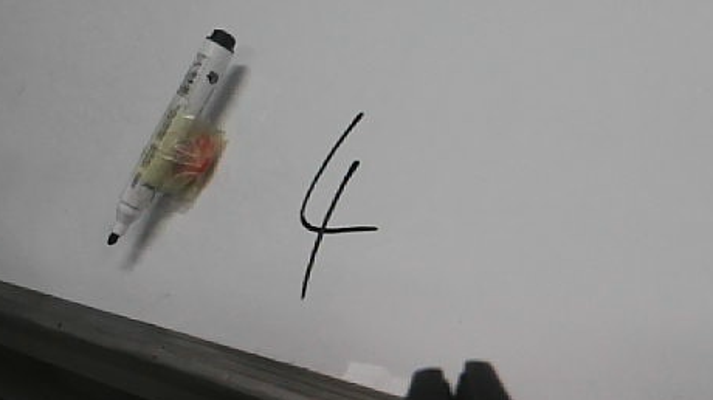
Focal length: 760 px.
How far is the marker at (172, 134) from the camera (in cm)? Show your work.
Actual span ≈ 13.8 cm
Opposite edges: (112, 244), (227, 34)
Span in the image = √((227 − 112)² + (244 − 34)²) = 239 px
Distance = focal length × actual span / span in the image = 760 × 13.8 / 239 = 43.9 cm
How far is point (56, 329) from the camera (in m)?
0.439
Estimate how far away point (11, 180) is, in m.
0.519
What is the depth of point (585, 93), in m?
0.324
